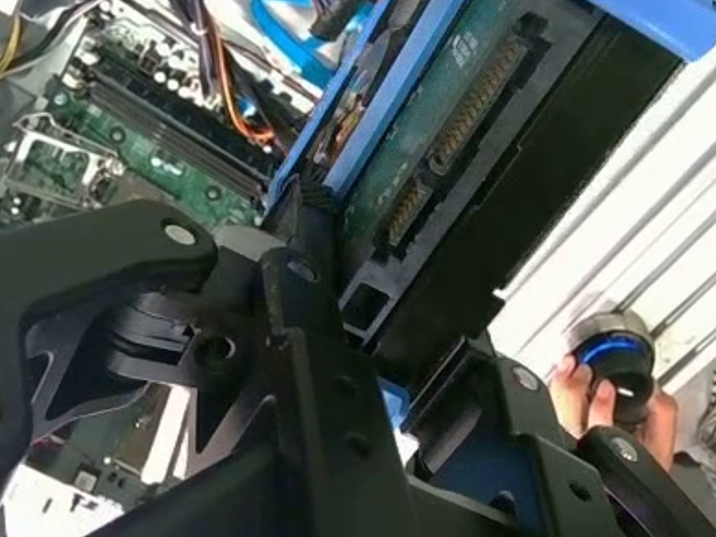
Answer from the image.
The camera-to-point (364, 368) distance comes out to 9.4 cm.
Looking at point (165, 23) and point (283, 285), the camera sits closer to point (283, 285).
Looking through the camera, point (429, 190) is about 12.1 cm away.
